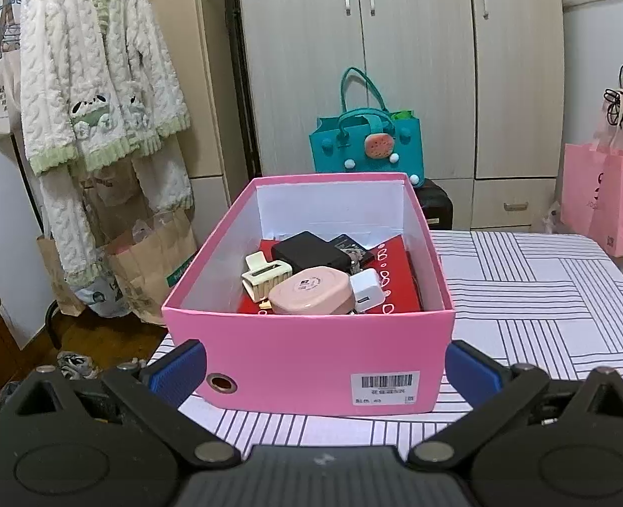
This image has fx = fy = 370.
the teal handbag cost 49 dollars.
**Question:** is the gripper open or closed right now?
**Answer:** the gripper is open.

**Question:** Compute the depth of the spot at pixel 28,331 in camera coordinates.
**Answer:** 123.0cm.

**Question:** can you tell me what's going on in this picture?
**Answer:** a robot gripper is in front of a pink box of small items on a striped cloth, with clothes, bags and pale cabinets in the background.

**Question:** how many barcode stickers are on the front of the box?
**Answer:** there's one barcode sticker on the front.

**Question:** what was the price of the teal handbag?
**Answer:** 49 dollars

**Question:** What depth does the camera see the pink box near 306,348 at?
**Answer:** 24.8cm.

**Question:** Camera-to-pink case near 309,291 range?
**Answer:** 34.5cm.

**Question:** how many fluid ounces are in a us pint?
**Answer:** 16 fluid ounces

